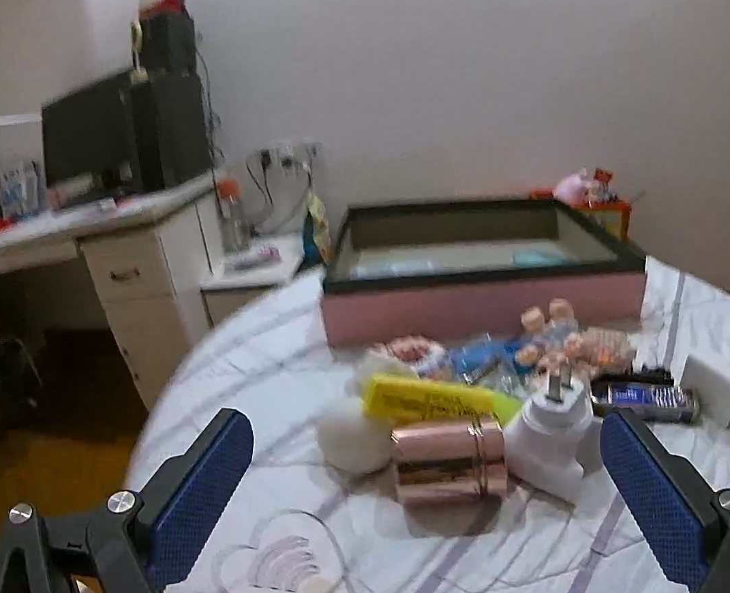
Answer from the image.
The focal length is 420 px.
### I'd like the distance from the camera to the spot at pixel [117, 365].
The spot at pixel [117, 365] lies at roughly 65.0 inches from the camera.

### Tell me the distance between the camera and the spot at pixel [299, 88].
From the viewpoint of this photo, the spot at pixel [299, 88] is 51.4 inches away.

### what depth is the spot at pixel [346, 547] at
The distance from the camera to the spot at pixel [346, 547] is 6.8 inches.

